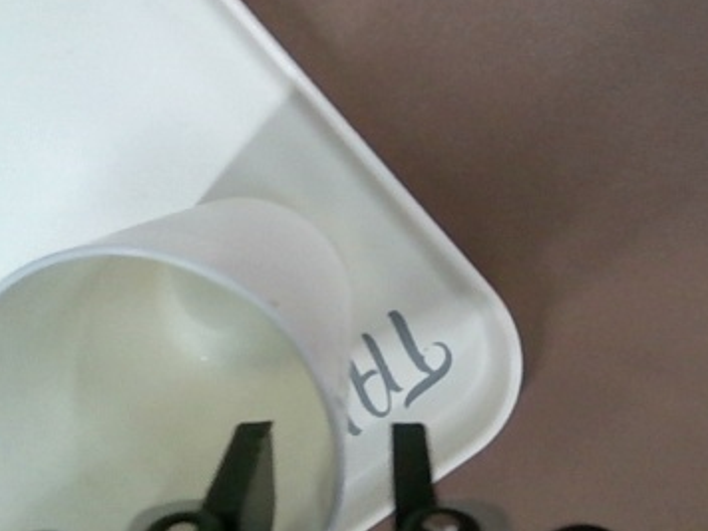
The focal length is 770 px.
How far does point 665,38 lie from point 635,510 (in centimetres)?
13.7

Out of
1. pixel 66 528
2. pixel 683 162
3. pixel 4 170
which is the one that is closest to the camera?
pixel 66 528

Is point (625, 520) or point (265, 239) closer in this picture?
point (265, 239)

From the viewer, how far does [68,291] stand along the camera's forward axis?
0.174 meters

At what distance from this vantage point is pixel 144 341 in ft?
0.691

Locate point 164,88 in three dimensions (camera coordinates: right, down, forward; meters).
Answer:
(-0.051, -0.048, 0.205)

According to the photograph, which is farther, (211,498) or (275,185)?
(275,185)

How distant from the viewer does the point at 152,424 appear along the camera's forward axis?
0.657 ft

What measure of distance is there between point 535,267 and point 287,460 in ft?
0.274

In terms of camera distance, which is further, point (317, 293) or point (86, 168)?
point (86, 168)

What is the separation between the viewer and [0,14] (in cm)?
20.4

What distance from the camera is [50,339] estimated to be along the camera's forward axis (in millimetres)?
174

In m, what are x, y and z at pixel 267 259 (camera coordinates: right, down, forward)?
(-0.017, -0.002, 0.155)

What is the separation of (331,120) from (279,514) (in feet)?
0.312

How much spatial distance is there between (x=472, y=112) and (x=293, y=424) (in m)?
0.095

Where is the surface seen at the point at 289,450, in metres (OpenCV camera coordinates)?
(-0.016, 0.045, 0.195)

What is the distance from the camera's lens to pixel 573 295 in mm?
214

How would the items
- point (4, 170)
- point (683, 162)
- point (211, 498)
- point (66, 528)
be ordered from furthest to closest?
point (4, 170)
point (683, 162)
point (66, 528)
point (211, 498)

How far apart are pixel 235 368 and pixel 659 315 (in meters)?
0.119

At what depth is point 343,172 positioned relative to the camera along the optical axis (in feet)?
0.675

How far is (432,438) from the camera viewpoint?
22.5 centimetres

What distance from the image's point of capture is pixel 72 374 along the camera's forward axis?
0.184 m

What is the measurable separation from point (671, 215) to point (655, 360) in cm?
4.2
